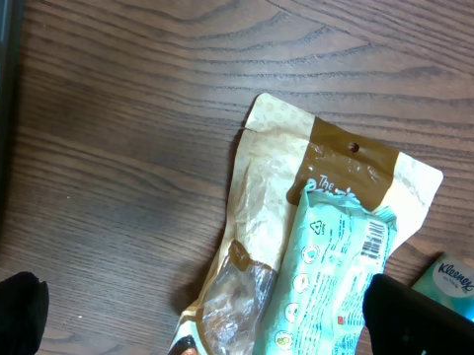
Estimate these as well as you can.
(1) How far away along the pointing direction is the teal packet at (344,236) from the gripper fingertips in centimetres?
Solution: 9.7 cm
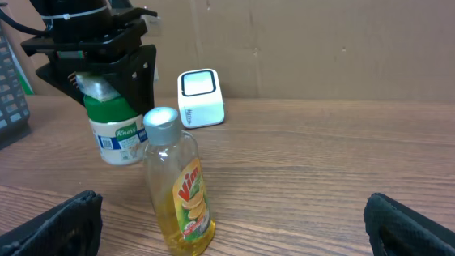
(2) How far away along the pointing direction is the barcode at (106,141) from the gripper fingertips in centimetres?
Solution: 16.8 cm
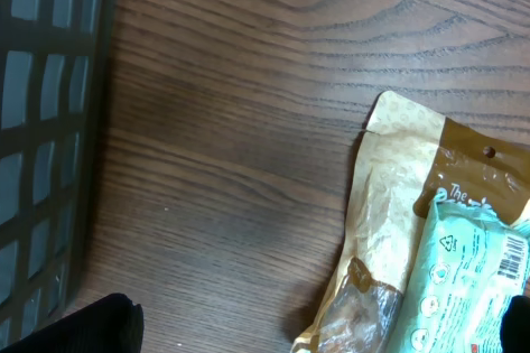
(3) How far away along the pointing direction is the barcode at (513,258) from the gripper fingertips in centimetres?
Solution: 10.2 cm
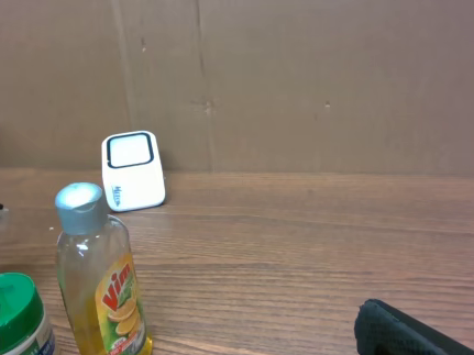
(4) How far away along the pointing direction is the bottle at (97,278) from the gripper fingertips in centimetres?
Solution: 11.9 cm
